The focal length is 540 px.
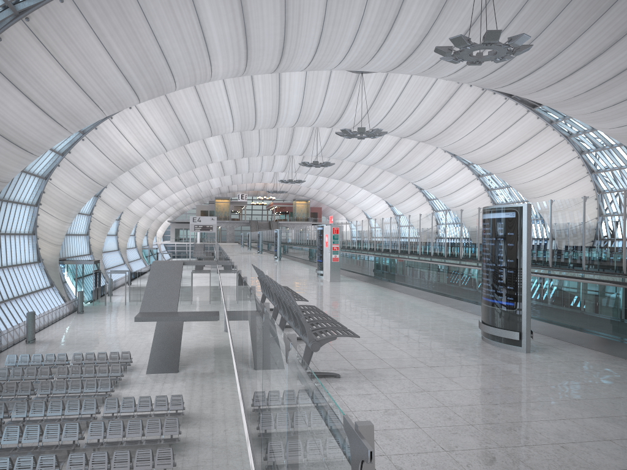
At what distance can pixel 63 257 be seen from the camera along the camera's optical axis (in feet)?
169

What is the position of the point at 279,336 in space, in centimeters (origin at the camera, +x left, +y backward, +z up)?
(14, -224, -42)

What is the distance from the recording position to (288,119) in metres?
48.1

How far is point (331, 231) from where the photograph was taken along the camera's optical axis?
17.4 m

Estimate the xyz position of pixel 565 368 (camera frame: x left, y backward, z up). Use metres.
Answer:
(-2.80, -6.04, -1.48)

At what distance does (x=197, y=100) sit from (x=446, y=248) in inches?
1241

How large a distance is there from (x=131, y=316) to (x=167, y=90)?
65.8ft

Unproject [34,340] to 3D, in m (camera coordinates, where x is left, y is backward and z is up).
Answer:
(16.59, -32.29, -6.28)

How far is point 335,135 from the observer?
63272 millimetres

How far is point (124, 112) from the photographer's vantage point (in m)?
40.4

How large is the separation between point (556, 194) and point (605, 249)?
46641 mm

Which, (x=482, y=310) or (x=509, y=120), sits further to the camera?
(x=509, y=120)

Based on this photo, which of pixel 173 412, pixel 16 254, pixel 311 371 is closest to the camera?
pixel 311 371

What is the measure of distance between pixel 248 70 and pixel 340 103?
15.6m

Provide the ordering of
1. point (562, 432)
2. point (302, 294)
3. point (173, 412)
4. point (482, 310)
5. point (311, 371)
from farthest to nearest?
point (173, 412) > point (302, 294) > point (482, 310) > point (562, 432) > point (311, 371)

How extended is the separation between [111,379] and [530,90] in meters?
29.8

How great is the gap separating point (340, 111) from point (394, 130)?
269 inches

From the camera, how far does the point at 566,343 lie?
7461 mm

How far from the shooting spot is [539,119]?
46.0 m

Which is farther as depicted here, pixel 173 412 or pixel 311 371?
pixel 173 412

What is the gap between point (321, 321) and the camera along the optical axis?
20.4 feet

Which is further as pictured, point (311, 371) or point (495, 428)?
point (495, 428)

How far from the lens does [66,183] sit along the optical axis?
42648mm
